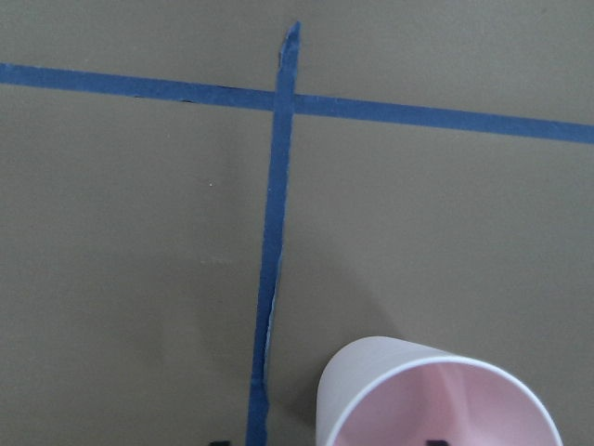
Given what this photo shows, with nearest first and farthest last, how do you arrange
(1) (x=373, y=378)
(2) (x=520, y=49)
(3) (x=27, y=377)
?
(1) (x=373, y=378) < (3) (x=27, y=377) < (2) (x=520, y=49)

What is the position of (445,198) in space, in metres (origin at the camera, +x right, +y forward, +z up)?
(0.075, 0.217, 0.014)

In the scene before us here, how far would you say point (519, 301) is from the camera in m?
0.217

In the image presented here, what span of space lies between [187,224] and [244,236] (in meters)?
0.028

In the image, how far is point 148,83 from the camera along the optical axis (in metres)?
0.209

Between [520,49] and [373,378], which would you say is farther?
[520,49]

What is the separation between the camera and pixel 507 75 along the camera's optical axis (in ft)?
0.732

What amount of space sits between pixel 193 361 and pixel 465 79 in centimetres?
19.5

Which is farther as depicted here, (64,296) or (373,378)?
(64,296)

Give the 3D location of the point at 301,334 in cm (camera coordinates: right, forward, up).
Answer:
(0.2, 20.8, -5.3)

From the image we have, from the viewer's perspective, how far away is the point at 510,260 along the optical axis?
21.8cm

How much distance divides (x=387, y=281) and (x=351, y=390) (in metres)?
0.074

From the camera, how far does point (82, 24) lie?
0.683 ft

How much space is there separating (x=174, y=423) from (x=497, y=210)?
189 millimetres

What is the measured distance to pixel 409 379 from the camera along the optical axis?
0.209m

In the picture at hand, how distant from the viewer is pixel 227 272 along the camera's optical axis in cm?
20.7

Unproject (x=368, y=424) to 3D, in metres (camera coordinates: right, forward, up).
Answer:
(0.034, 0.207, -0.095)

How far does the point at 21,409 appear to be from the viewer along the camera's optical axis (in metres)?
0.197

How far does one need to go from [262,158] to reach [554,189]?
5.92 inches

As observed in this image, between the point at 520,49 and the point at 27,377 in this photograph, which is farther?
the point at 520,49

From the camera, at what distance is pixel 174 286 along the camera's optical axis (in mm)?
205

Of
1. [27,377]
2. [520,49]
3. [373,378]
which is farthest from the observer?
[520,49]

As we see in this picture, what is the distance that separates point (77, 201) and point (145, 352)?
78mm
